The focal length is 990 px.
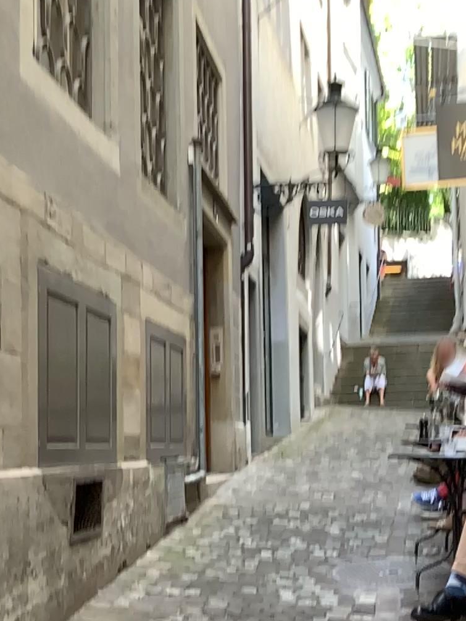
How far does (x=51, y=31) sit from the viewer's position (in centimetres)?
473

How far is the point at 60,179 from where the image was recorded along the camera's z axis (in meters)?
4.65

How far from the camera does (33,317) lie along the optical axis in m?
4.13

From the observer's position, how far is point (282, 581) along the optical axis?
4.90 metres

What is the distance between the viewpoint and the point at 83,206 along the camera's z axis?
16.3 feet

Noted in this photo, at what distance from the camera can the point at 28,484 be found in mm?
3988
